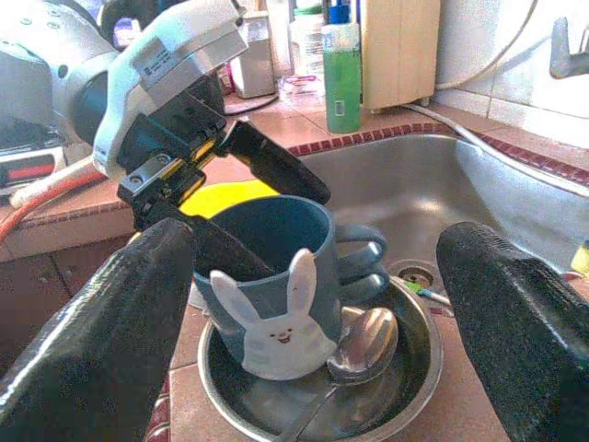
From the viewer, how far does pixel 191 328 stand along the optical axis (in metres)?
0.280

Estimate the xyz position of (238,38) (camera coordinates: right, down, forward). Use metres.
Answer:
(-0.024, -0.078, 0.162)

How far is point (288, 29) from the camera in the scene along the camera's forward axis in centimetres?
98.2

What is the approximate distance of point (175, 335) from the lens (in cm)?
8.4

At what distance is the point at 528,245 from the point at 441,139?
0.214 metres

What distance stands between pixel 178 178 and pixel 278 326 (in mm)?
92

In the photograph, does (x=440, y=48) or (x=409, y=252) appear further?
(x=440, y=48)

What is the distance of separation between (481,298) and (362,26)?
0.627 m

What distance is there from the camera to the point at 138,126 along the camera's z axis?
0.568 feet

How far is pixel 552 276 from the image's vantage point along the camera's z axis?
6.8 centimetres

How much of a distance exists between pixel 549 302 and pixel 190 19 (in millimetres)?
147

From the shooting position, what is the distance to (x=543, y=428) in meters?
0.062

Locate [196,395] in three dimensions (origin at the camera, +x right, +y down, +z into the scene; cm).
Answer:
(-6.1, 11.4, 23.2)

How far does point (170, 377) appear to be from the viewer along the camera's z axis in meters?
0.246

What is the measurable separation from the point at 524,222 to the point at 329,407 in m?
0.419

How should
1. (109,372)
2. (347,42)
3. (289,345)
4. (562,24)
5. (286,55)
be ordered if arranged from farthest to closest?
(286,55)
(347,42)
(562,24)
(289,345)
(109,372)

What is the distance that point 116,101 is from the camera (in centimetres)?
16.1

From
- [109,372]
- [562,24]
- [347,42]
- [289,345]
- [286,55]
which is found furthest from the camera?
[286,55]

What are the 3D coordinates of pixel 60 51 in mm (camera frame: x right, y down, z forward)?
(-127, -89, 201)

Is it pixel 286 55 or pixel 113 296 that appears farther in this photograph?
pixel 286 55

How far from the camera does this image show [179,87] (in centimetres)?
15.8

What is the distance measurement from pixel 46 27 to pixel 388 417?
0.913 feet
